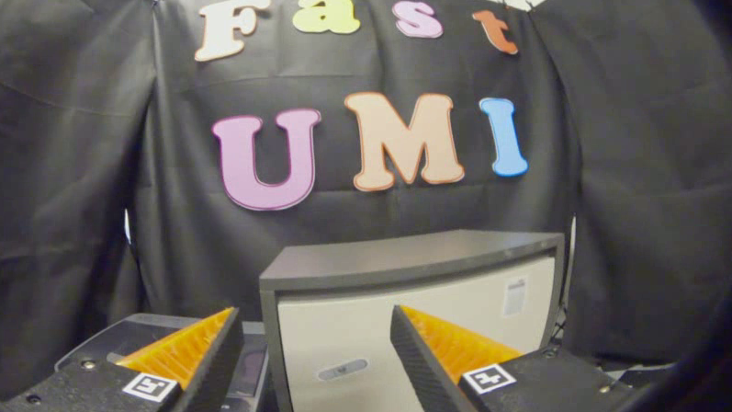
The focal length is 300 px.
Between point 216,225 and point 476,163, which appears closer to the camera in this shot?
point 216,225

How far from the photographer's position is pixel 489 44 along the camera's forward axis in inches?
36.78

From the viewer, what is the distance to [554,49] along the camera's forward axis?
3.370 feet

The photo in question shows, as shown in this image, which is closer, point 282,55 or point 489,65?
point 282,55

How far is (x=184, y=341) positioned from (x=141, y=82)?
3.022ft

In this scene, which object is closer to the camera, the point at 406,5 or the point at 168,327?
the point at 168,327

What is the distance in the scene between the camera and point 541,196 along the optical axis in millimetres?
892

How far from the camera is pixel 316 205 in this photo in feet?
2.451

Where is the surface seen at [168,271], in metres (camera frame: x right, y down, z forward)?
(-0.507, 0.210, 0.650)

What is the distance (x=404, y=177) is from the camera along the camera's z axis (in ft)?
2.560

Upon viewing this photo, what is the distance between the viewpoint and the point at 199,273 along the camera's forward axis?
2.258 feet

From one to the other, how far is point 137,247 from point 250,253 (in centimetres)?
31.8

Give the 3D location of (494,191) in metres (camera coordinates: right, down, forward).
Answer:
(0.389, -0.043, 0.848)

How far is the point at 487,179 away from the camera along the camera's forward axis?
2.797 ft

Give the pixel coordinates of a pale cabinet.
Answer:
(367, 395)

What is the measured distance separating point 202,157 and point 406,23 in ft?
2.758

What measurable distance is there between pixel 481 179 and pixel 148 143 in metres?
0.955

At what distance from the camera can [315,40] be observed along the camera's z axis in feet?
2.546
